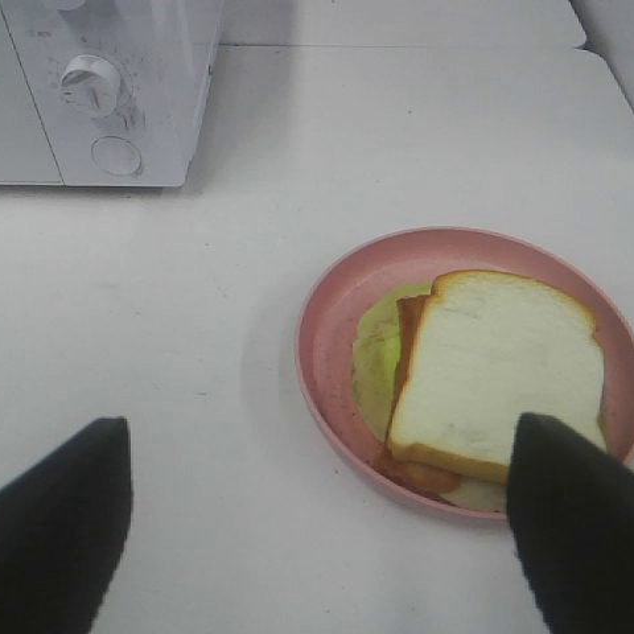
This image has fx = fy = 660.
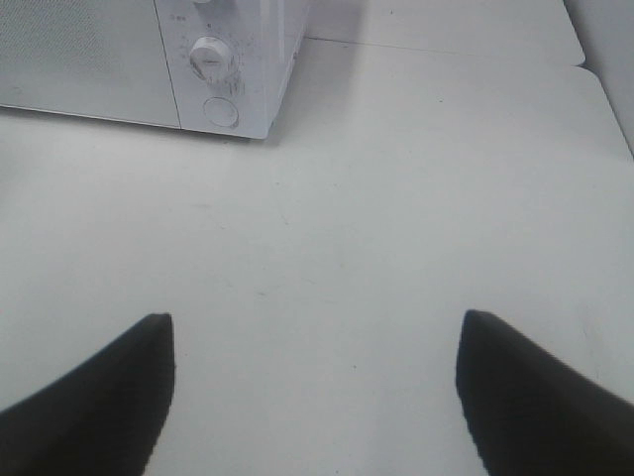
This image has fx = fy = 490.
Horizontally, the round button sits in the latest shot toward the left.
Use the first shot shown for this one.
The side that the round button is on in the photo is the left.
